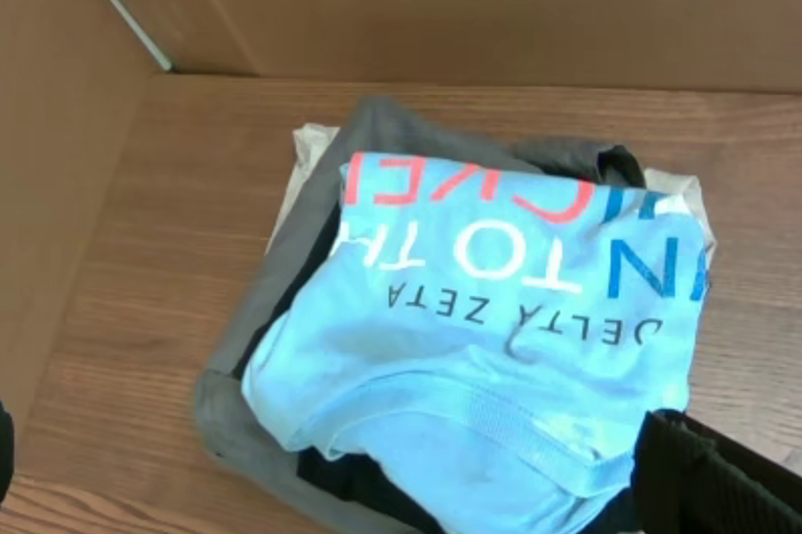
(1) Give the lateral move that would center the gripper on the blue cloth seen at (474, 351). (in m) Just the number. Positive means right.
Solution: 0.074
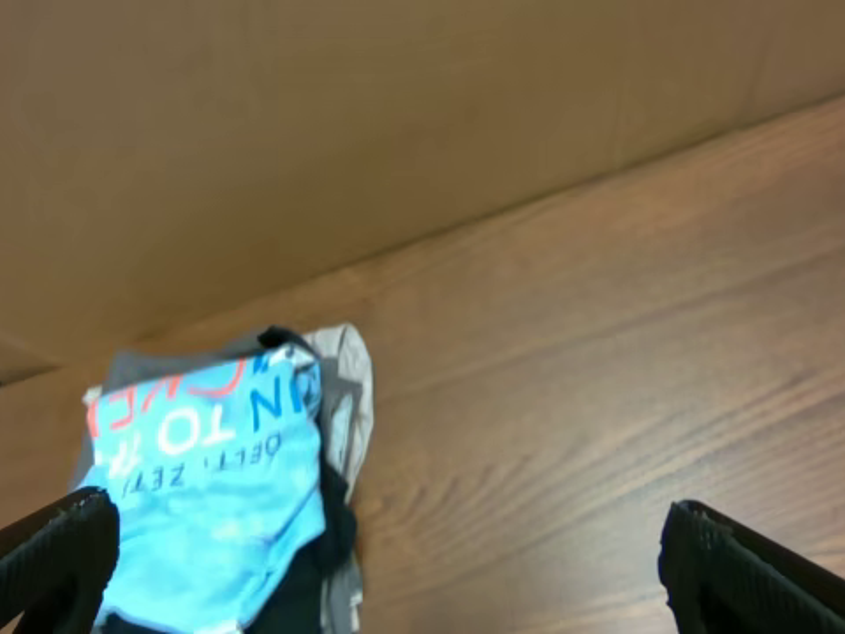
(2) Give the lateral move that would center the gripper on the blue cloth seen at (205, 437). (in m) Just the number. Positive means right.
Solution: -0.142
